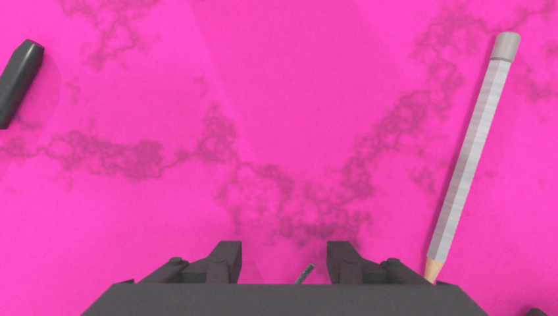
Distance of the plug at (18, 78) from the lens?
14.8cm

i need the depth for the bolt at (305, 273)
15.5cm

Camera distance of the pencil at (471, 151)?
14.3cm

depth of the surface at (122, 222)
16.2cm

Distance of the surface at (316, 51) from the lens?
15.0cm

camera to the surface at (104, 204) distance pls
16.1cm

At what distance from the camera does the surface at (236, 130) appear?
15.5cm

Can you tell how far the surface at (344, 179) is from the camera?
15.5cm

